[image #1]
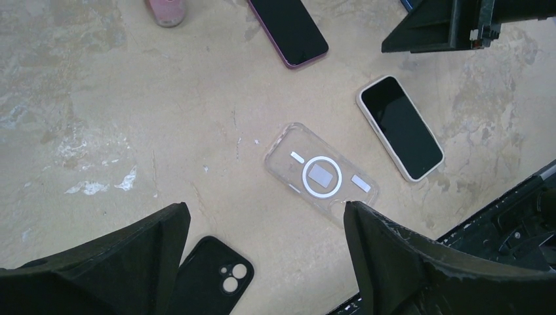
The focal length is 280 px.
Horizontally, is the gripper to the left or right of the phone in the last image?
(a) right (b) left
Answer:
(b)
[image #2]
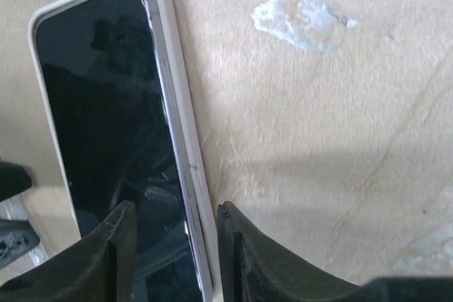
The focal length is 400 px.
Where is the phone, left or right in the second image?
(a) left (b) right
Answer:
(a)
